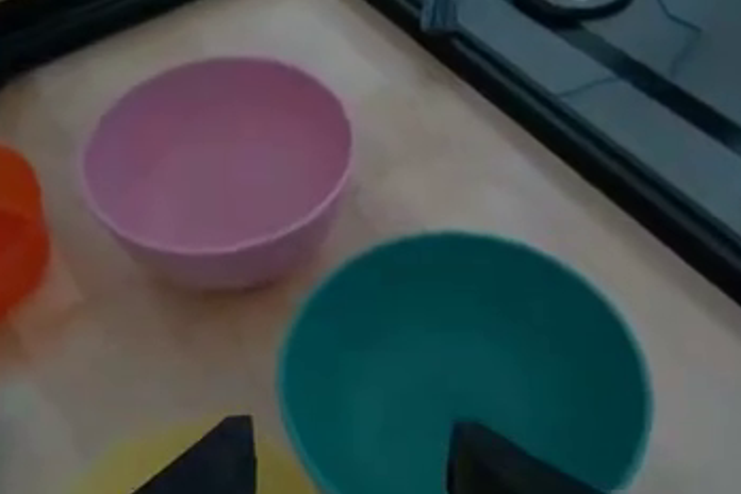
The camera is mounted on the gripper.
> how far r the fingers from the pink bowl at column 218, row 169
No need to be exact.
about 14 inches
